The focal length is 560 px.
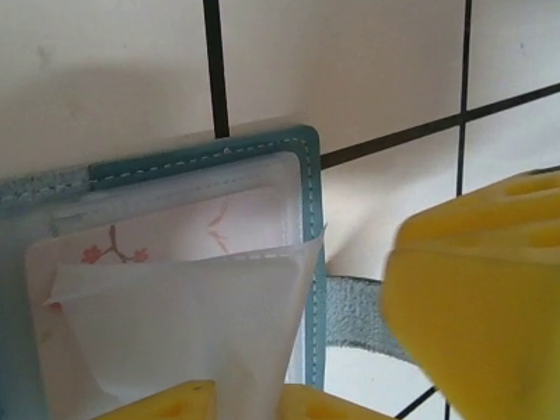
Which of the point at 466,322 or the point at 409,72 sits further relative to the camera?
the point at 409,72

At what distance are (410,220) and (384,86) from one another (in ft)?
0.174

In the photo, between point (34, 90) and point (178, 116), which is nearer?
point (34, 90)

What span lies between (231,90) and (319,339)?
0.072m

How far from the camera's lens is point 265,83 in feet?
0.402

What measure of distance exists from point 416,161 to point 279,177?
0.061 m

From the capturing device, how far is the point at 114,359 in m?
0.096

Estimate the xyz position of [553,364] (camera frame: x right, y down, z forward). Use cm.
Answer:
(3.5, 2.0, 7.4)

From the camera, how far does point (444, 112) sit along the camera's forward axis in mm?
177

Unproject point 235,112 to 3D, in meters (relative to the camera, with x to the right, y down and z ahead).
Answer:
(-0.010, -0.021, 0.118)

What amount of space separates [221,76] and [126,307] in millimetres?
51

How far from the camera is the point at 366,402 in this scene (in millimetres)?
181

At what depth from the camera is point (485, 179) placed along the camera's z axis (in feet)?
0.676

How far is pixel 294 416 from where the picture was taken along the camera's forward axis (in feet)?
0.253

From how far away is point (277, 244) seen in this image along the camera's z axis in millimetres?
130

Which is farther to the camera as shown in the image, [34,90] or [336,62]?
[336,62]

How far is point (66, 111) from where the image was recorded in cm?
9.2

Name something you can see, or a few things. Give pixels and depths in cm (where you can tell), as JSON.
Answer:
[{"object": "clear sleeve", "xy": [200, 331]}, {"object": "pale pink-flowered card", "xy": [200, 235], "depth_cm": 11.3}, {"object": "card holder", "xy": [200, 154], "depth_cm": 11.3}]
